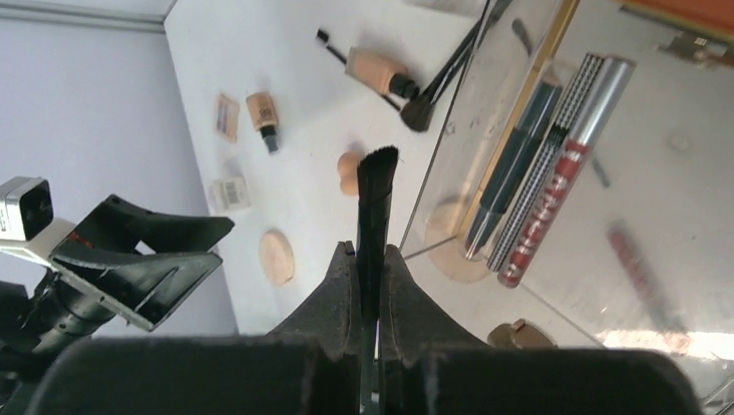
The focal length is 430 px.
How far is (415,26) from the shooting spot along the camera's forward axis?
450 mm

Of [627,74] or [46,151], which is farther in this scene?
[46,151]

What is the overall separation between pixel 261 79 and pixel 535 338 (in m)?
0.59

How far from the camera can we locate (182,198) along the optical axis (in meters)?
0.95

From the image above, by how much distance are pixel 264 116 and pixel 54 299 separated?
0.38 meters

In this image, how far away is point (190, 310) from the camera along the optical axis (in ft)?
3.04

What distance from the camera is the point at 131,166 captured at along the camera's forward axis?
2.927 feet

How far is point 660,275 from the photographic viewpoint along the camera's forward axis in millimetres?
325

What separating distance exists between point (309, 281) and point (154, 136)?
20.21 inches

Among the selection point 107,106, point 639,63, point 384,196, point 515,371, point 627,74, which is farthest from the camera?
point 107,106

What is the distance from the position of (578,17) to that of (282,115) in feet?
1.71

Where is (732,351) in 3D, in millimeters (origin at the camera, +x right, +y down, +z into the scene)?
(261, 103, 301)

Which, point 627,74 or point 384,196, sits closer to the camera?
point 384,196

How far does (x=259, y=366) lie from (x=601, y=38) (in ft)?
1.23

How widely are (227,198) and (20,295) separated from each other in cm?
40.2

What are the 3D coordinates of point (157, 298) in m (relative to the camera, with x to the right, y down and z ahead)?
(-0.172, 0.074, 0.359)

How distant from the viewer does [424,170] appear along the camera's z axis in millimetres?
478

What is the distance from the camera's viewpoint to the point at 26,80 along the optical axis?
79.6 cm

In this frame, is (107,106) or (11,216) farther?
(107,106)

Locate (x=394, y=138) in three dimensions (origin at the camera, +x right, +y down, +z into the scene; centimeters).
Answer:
(3.2, -8.0, 50.1)

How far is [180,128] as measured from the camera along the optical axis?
970 millimetres

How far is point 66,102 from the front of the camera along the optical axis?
0.83m

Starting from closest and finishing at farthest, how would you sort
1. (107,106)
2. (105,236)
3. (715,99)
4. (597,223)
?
(715,99) < (597,223) < (105,236) < (107,106)
